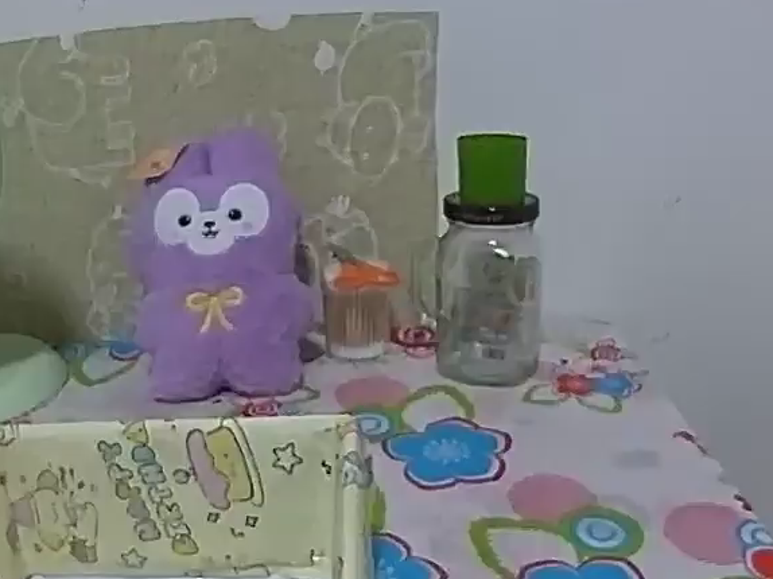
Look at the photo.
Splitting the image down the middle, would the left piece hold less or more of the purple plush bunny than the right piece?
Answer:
More
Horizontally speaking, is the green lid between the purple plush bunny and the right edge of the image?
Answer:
Yes
